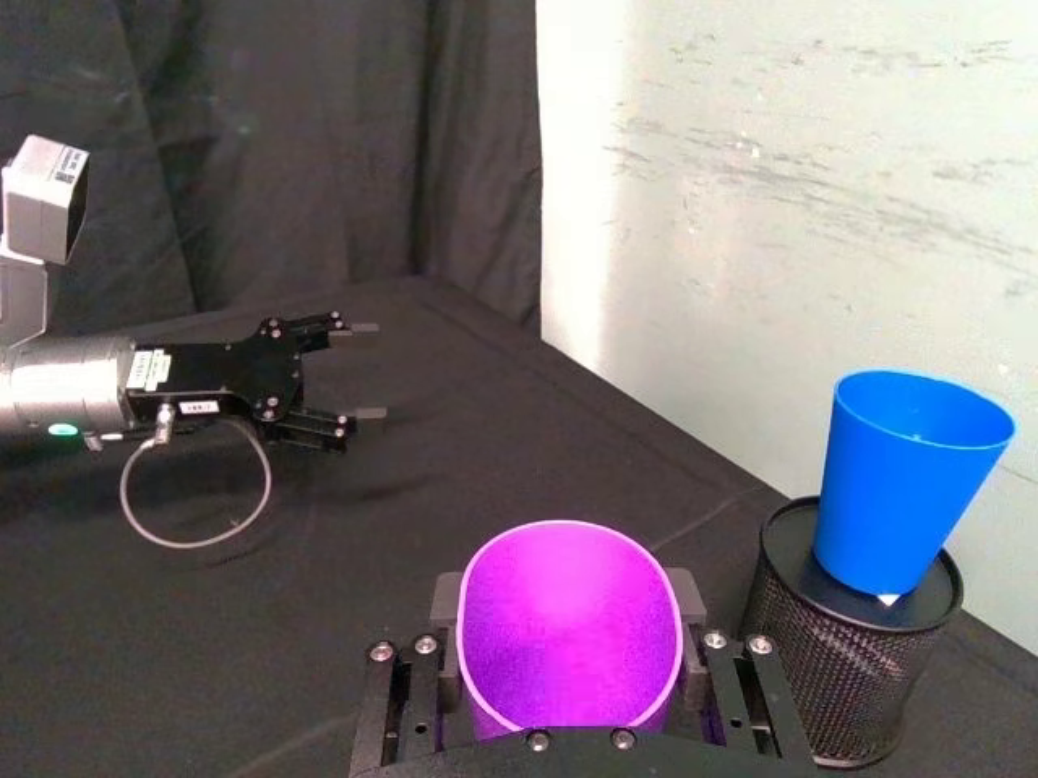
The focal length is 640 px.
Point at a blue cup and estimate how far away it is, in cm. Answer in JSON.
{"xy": [884, 477], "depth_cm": 23.9}
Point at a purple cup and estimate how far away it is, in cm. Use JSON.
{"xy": [568, 608], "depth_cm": 17.1}
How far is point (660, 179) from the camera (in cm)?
88.5
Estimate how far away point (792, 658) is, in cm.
28.6
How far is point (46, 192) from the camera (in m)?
0.28
